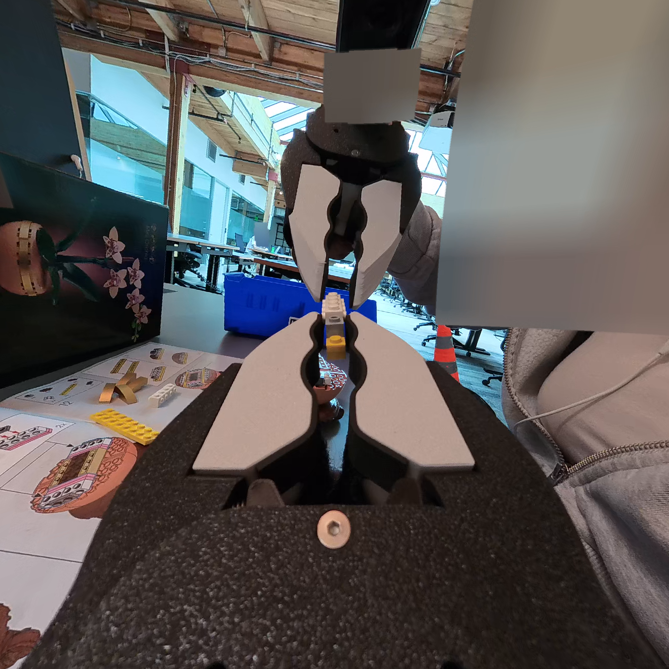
I want to know how far the surface at (28, 548) is from the camera.
a: 20.6 cm b: 13.4 cm c: 48.6 cm d: 31.6 cm
b: 13.4 cm
From this vantage point, how far off is the surface at (434, 12)?
a: 127.6 cm b: 58.4 cm c: 279.0 cm d: 610.0 cm
c: 279.0 cm
What is the depth separation between the surface at (578, 365) and the surface at (451, 55), the farther of the two?
a: 453.3 cm b: 298.0 cm
b: 298.0 cm
For this image, determine the depth of the surface at (145, 164).
a: 1727.4 cm b: 900.5 cm c: 3313.6 cm d: 469.4 cm
d: 469.4 cm
Camera-to-surface at (404, 18) range?
a: 6.8 cm b: 29.9 cm c: 14.2 cm
c: 14.2 cm
